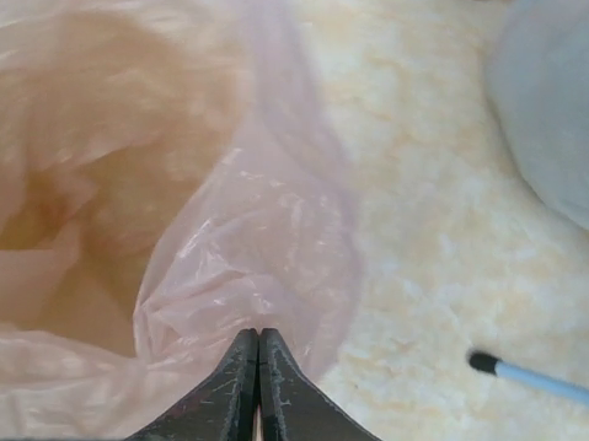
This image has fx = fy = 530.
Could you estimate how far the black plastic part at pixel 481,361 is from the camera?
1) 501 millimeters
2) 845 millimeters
1
